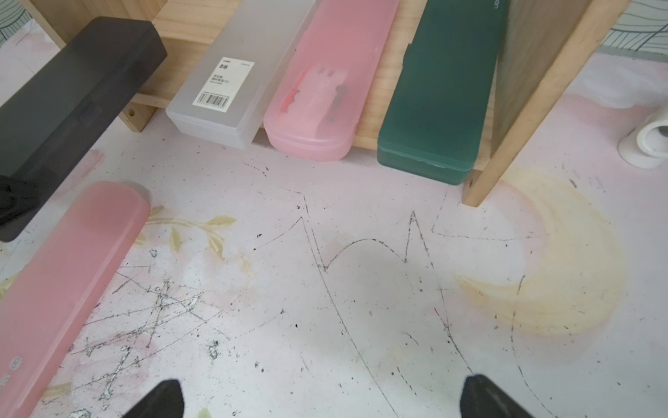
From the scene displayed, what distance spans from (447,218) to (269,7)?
25.7 cm

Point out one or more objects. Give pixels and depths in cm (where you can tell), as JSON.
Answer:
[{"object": "pink case", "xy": [330, 71], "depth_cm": 26.2}, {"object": "dark green case", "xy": [441, 81], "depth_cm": 24.2}, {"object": "labelled clear case", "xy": [247, 54]}]

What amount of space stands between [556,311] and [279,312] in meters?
0.227

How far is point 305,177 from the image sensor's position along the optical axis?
317 millimetres

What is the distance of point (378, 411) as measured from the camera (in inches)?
8.59

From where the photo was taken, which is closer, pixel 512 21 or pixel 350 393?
pixel 350 393

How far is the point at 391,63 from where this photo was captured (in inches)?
11.37

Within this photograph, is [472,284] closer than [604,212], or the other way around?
[472,284]

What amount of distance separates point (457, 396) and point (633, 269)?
0.183 metres

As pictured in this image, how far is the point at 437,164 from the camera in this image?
215mm

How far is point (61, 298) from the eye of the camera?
0.245 m

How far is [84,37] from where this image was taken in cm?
25.3

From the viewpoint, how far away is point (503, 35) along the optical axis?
275mm

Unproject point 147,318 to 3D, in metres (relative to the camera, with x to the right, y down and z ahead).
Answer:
(-0.167, 0.091, 0.253)

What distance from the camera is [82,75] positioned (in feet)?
0.747

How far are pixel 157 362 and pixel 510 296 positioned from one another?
11.74 inches

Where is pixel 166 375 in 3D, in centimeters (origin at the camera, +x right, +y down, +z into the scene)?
(-13.8, 12.7, 23.1)
